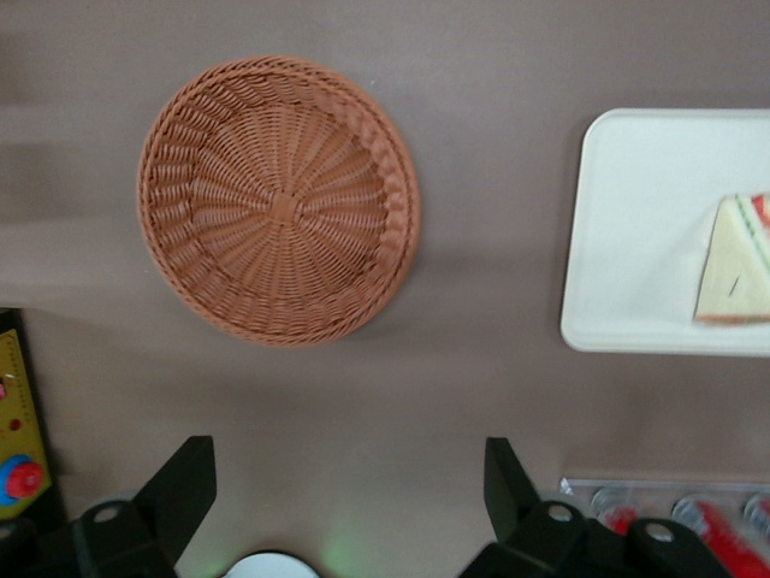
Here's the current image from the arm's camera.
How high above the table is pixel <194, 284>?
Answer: 0.041 m
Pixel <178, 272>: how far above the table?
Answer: 0.045 m
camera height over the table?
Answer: 0.528 m
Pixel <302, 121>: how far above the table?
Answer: 0.016 m
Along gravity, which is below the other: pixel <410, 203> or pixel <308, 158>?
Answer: Pixel <308, 158>
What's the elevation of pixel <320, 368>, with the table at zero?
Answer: 0.000 m
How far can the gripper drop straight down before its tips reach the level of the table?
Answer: 0.387 m
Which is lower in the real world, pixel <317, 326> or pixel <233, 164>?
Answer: Pixel <233, 164>
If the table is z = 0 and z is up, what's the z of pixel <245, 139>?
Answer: 0.017 m
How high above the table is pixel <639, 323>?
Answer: 0.000 m
